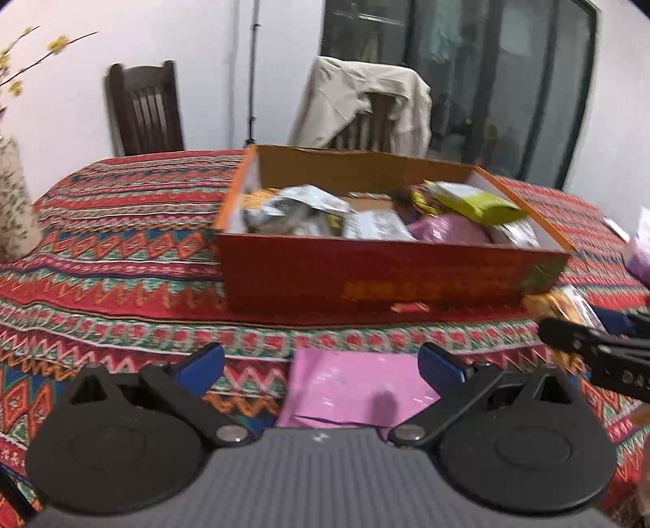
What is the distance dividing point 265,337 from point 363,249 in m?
0.09

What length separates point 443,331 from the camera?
9.02 inches

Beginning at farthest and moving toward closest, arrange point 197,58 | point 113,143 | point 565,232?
point 197,58 → point 113,143 → point 565,232

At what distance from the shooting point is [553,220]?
47.1 centimetres

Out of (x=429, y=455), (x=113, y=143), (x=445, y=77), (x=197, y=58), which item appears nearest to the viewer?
(x=429, y=455)

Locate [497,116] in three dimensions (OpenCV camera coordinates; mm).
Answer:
(1324, -1164, 1795)

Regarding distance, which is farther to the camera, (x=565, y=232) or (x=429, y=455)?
(x=565, y=232)

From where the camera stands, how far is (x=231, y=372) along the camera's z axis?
0.18 m

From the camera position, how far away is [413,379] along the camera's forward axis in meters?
0.17

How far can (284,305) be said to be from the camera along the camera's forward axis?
22.9 centimetres

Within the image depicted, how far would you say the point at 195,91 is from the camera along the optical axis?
1.06 meters

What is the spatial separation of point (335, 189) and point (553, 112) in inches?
103.42

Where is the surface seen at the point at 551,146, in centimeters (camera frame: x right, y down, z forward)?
(201.8, -109.1, 192.1)

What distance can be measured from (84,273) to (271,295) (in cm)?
20.7

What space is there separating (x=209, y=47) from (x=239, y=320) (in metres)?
1.45

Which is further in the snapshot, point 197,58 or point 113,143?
point 197,58

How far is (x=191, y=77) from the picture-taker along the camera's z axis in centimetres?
99.2

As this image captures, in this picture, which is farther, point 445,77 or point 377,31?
point 445,77

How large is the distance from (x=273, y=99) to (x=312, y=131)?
628 mm

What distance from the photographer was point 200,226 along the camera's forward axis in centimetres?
32.3

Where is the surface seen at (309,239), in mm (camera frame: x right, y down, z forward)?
(-7, -19, 190)

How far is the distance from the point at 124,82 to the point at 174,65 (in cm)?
37.7

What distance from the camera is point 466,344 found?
0.22 metres
